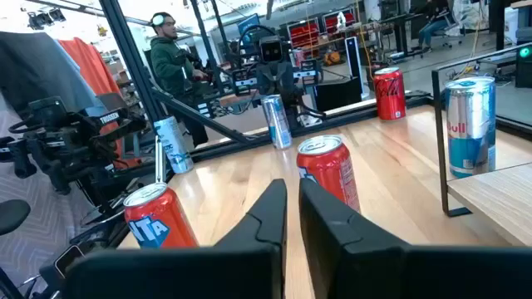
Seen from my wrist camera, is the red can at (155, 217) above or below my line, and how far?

Down: 127mm

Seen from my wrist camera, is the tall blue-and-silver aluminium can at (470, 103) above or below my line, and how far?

Up: 2mm

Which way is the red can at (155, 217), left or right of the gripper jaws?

Left

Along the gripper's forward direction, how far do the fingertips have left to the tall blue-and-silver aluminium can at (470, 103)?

193mm

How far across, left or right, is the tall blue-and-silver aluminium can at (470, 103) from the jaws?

Right: 211mm

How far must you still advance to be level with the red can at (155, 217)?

169mm

